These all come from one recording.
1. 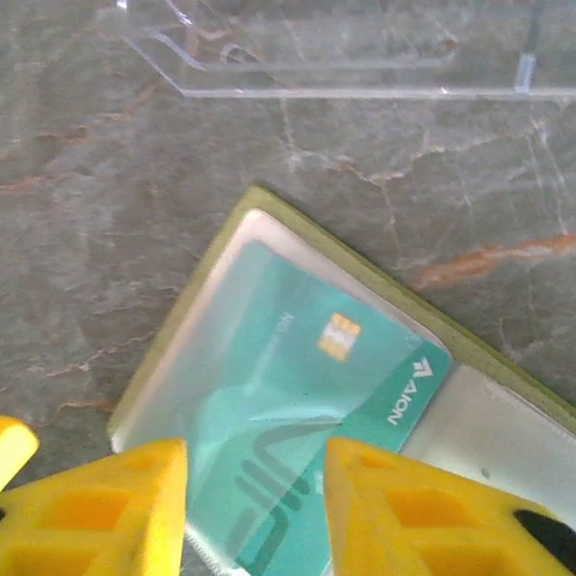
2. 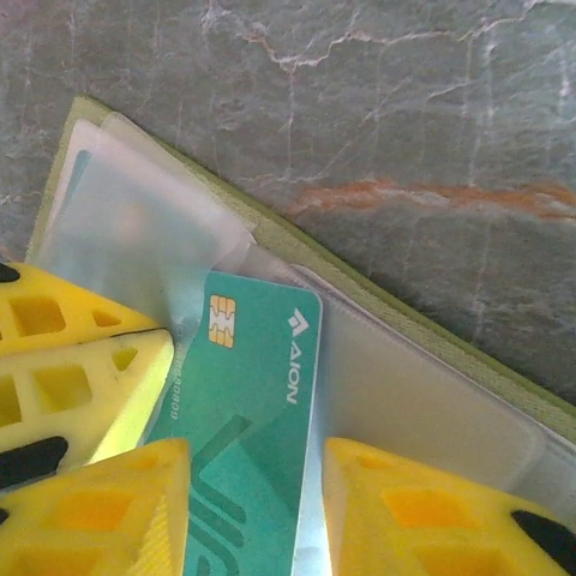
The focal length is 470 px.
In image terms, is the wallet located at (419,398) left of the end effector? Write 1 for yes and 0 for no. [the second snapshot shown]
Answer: 0
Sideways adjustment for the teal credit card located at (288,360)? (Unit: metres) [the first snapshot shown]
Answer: 0.009 m to the right
